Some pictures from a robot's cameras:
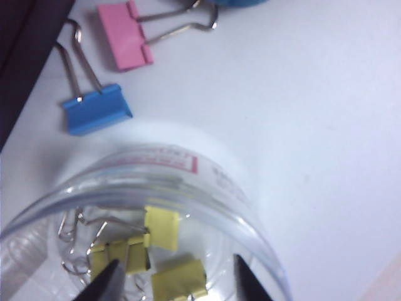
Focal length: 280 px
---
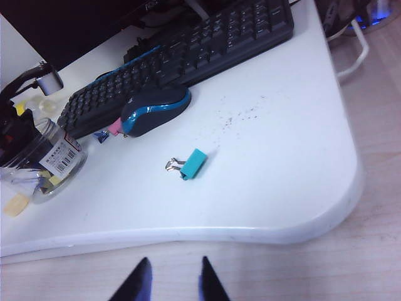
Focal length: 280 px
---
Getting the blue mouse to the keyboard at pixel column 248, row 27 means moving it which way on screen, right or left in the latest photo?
right
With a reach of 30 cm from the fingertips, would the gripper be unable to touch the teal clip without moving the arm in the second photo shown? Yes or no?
no
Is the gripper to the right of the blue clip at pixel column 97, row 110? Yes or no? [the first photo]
yes
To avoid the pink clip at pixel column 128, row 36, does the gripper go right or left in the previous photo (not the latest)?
right
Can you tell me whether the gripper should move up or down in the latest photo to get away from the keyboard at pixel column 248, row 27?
down
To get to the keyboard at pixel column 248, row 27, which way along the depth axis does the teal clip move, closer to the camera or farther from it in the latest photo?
farther
